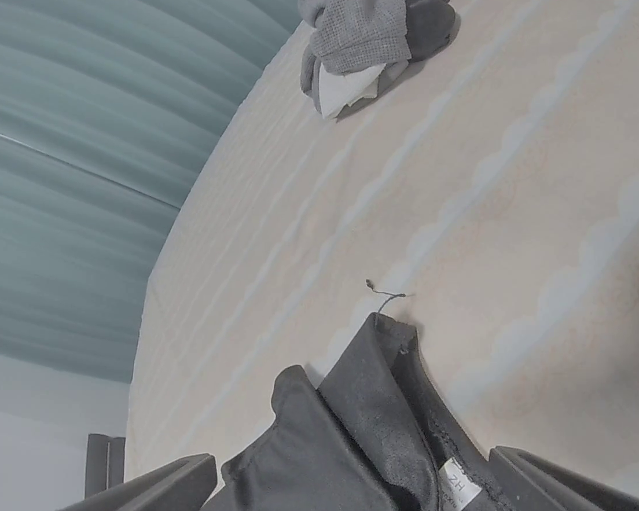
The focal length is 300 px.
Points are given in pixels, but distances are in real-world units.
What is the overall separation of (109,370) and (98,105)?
6.086 ft

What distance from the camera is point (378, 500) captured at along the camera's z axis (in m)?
0.100

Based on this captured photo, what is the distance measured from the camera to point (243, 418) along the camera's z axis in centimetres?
25.5

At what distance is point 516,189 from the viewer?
13.8 cm

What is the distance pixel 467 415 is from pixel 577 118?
16.3 centimetres

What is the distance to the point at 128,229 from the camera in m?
1.483

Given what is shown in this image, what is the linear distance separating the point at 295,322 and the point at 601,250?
21.3 centimetres

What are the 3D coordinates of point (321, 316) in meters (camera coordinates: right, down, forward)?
(0.001, 0.045, 0.221)

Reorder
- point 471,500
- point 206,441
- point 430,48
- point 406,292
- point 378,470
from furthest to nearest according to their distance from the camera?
1. point 206,441
2. point 430,48
3. point 406,292
4. point 378,470
5. point 471,500

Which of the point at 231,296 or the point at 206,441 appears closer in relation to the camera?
the point at 206,441

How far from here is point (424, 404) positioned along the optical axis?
12.7 cm

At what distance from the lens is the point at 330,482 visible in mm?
123

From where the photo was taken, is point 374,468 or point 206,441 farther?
point 206,441

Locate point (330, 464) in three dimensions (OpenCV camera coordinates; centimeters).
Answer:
(0.4, 10.5, 12.9)

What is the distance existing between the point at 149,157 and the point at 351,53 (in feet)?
4.593

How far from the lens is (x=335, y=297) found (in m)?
0.216

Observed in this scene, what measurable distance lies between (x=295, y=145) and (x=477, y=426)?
385mm

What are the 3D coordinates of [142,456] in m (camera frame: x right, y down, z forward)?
(-0.431, 0.449, 0.549)

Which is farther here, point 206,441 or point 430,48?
point 206,441

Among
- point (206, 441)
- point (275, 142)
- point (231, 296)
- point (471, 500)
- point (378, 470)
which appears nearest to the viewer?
point (471, 500)

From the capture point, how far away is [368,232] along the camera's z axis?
216 mm

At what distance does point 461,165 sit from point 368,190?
0.080 meters

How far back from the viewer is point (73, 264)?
57.68 inches
